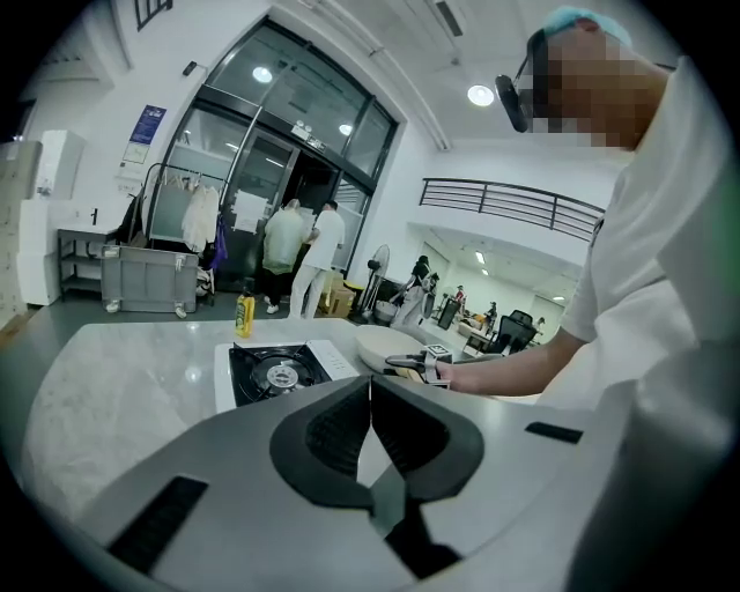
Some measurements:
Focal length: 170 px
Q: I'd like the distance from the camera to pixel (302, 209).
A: about 263 cm
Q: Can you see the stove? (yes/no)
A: yes
